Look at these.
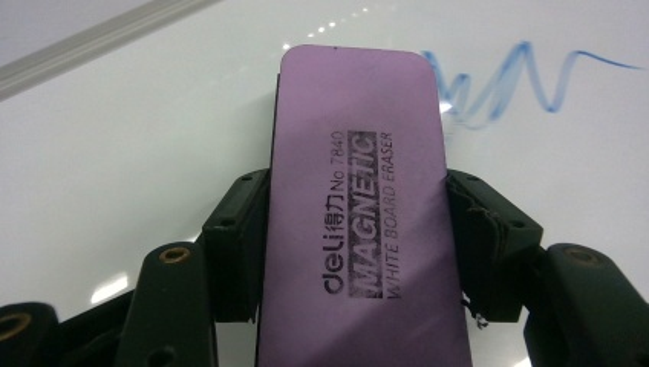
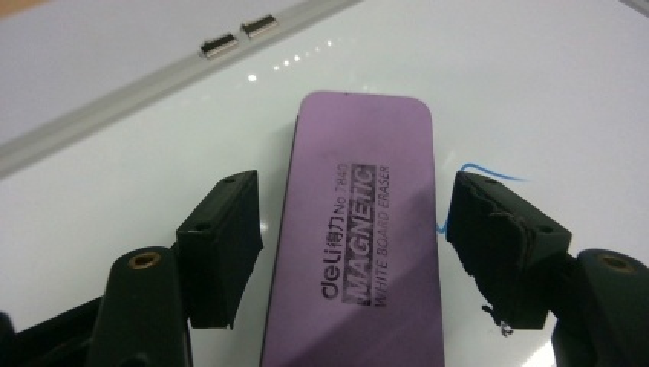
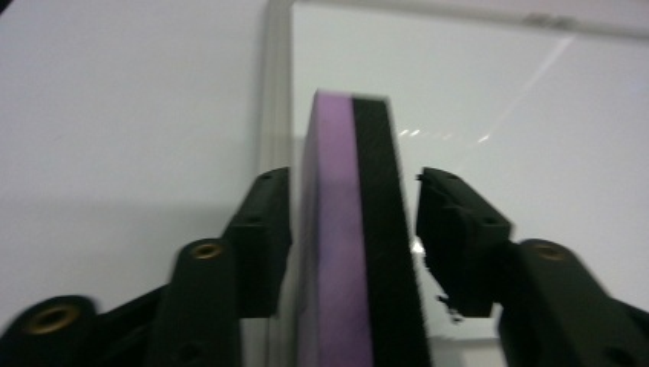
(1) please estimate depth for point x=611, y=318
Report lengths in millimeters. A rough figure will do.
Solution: 52 millimeters
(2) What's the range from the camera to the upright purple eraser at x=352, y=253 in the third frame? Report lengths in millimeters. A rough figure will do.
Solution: 79 millimeters
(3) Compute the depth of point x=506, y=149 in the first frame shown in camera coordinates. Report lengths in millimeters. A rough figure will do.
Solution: 129 millimeters
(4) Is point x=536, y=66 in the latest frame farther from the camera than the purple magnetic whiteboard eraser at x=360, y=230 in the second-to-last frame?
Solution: Yes
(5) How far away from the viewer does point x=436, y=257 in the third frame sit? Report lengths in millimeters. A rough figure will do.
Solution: 91 millimeters
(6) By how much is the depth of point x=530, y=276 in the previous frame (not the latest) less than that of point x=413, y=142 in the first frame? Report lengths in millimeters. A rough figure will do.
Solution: 25 millimeters
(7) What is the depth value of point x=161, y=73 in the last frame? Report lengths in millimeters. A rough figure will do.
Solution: 196 millimeters
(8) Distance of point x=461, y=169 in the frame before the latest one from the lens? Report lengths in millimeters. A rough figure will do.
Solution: 149 millimeters
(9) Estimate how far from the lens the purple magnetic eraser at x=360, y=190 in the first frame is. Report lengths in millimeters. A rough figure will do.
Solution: 85 millimeters
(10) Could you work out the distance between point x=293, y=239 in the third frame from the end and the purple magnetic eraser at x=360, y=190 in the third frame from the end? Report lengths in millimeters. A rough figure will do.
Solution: 21 millimeters
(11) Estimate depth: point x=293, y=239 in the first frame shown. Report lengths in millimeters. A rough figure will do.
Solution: 81 millimeters
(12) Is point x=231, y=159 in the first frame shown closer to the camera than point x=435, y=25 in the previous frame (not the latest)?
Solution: Yes
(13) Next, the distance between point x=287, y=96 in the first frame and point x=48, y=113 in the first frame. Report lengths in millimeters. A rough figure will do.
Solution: 120 millimeters
